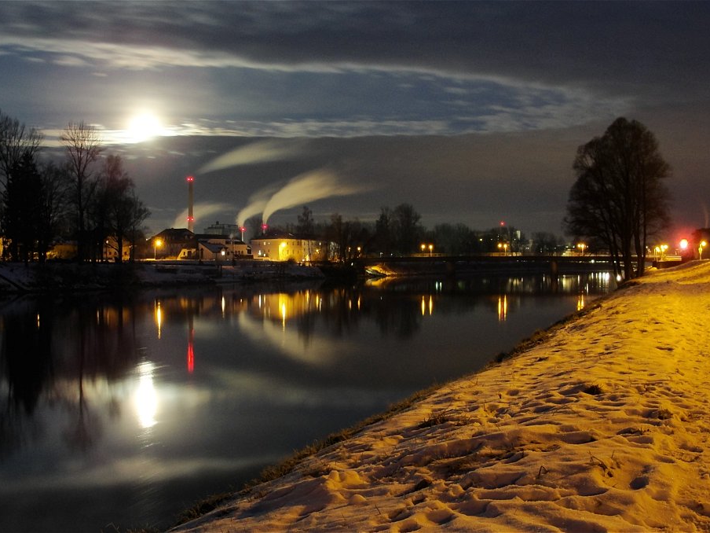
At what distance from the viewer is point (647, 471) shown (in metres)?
7.01

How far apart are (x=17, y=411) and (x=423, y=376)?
12577mm

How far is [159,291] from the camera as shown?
75848 millimetres

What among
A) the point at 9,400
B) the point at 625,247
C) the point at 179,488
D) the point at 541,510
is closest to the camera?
the point at 541,510

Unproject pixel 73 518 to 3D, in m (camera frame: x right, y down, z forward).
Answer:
(-4.81, 4.30, 11.11)

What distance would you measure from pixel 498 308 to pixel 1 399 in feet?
130

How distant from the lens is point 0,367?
25.4 m

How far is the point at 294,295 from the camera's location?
71.8 meters

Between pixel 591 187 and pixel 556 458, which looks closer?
pixel 556 458

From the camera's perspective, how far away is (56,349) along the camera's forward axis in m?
30.1

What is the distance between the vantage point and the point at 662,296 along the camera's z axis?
93.1 ft

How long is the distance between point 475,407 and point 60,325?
3487 centimetres

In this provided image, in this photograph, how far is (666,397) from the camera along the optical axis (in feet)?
33.1

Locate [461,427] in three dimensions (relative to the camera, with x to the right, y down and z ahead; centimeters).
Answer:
(158, 239, 982)

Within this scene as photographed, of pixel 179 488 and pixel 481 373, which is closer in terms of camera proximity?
pixel 179 488

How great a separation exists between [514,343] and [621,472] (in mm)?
22994

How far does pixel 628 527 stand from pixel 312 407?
13.1 metres

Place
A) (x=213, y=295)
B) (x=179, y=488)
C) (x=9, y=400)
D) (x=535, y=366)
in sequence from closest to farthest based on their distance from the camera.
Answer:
(x=179, y=488), (x=535, y=366), (x=9, y=400), (x=213, y=295)

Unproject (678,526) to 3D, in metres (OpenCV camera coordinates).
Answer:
(2.89, 2.32, 5.93)

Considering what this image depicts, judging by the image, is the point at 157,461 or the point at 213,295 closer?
the point at 157,461

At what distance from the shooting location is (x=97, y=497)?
39.3 feet

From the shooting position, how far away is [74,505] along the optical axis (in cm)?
1167

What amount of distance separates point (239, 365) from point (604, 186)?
37317 mm
